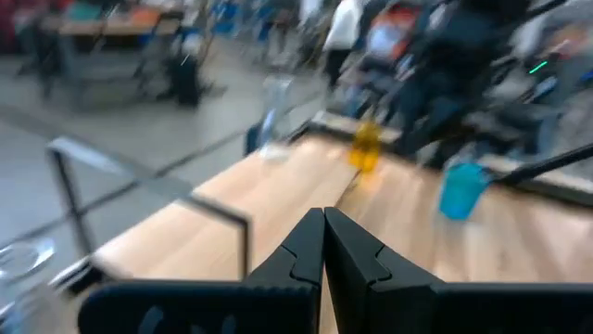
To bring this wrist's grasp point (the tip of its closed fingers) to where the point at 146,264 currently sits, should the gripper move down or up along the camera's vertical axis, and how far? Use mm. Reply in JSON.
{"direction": "down", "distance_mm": 81}

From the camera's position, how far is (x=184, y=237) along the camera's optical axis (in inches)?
14.18

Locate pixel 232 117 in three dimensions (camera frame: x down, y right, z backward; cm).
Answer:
(-58.2, -74.2, -336.2)

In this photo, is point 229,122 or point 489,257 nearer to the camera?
point 489,257

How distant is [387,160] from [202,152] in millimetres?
2059

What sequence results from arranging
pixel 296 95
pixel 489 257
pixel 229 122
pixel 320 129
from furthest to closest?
pixel 296 95
pixel 229 122
pixel 320 129
pixel 489 257

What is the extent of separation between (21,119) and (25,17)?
940 millimetres

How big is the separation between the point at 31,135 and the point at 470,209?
125.10 inches

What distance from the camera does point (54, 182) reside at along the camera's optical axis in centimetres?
191.6

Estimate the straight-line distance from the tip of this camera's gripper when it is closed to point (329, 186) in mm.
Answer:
401

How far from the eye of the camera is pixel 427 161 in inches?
28.74

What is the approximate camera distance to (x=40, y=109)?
9.596 ft

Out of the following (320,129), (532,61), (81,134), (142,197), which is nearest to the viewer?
(320,129)

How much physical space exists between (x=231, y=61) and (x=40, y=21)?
9.682ft

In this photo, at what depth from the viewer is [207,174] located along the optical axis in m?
2.21

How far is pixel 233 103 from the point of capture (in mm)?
3808

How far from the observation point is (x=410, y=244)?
18.39 inches

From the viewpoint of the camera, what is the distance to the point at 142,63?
3.34 metres

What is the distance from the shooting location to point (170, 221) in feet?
1.25

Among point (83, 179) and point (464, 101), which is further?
point (83, 179)

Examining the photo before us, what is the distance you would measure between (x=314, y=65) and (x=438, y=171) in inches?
185.57

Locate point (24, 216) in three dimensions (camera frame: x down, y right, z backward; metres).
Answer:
(0.256, -1.488, -1.614)

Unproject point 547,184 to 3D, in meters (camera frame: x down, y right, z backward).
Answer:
(0.034, 0.568, -0.678)

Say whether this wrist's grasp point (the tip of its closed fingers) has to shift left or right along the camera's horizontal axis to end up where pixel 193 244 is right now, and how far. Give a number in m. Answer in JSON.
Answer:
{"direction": "left", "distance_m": 0.133}

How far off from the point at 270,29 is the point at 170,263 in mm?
5261

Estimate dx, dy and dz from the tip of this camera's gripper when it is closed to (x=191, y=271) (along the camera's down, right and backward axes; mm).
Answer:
(88, -123, -206)

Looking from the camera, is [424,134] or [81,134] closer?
[424,134]
